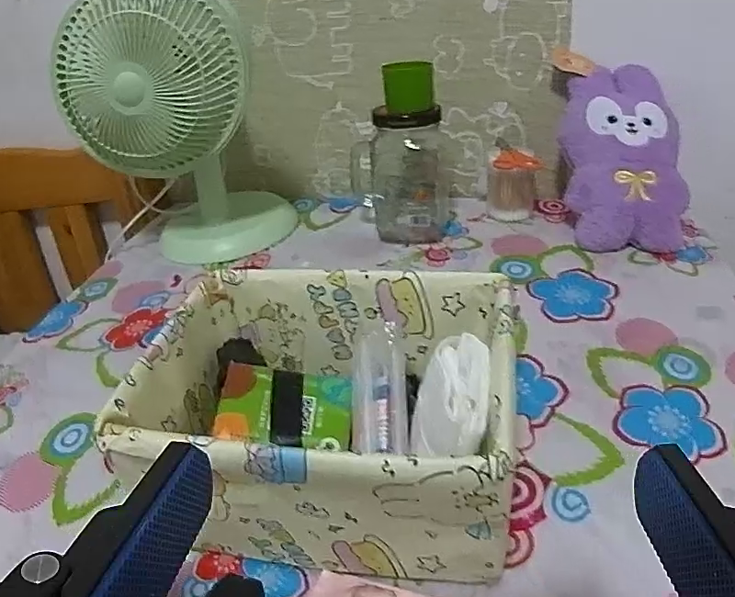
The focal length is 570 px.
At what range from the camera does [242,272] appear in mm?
364

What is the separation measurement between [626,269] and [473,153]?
0.843ft

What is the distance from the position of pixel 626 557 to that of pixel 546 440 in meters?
0.099

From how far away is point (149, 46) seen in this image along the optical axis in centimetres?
45.0

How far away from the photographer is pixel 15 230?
0.855 metres

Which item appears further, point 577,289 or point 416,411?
point 577,289

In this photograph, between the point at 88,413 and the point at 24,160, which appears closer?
the point at 88,413

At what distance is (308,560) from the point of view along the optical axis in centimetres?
26.8

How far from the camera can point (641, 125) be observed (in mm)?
525

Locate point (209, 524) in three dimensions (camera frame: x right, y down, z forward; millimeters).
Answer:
(-82, 114, 264)

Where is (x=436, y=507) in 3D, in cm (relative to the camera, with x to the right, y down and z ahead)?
(2.8, 8.8, 22.5)

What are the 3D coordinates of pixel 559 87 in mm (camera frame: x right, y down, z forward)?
(225, -252, 614)

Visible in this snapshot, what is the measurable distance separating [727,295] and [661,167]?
15.2 cm

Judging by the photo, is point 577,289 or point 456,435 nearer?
point 456,435

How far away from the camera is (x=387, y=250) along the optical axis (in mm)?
596

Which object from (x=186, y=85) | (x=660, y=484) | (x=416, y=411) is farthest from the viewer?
(x=186, y=85)

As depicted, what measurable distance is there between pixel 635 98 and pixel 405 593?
54.1cm

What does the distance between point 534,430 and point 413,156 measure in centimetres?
31.2

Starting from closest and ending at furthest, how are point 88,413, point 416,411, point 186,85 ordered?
1. point 416,411
2. point 88,413
3. point 186,85

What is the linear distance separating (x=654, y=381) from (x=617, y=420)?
0.055 metres

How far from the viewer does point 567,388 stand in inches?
14.95

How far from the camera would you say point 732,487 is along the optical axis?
0.278 metres

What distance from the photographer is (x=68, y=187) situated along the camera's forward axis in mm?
780
